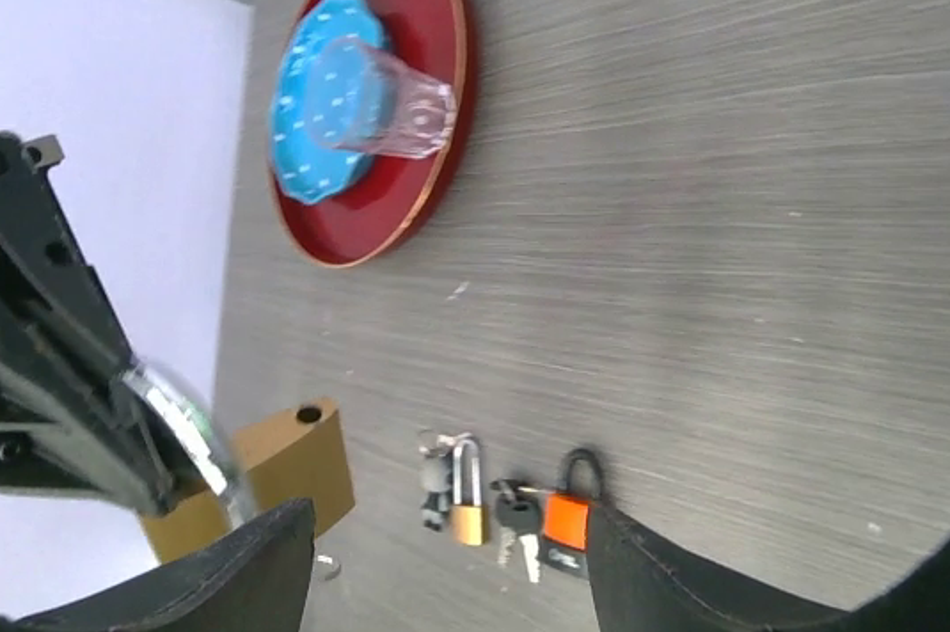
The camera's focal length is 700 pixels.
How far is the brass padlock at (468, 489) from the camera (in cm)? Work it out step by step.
Actual size: about 7.8 cm
Edge pixels: (468, 439), (468, 544)
Size in pixels = 544 - 439 = 105 px
Distance from the camera = focal length * actual size / size in pixels = 700 * 7.8 / 105 = 52.0 cm
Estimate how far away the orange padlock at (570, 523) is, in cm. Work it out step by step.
Actual size: about 8.3 cm
Edge pixels: (560, 568), (589, 449)
Size in pixels = sqrt((589 - 560)^2 + (568 - 449)^2) = 122 px
Distance from the camera = focal length * actual size / size in pixels = 700 * 8.3 / 122 = 47.6 cm
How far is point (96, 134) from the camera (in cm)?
76.4
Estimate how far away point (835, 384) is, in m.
0.340
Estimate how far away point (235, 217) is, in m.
0.806
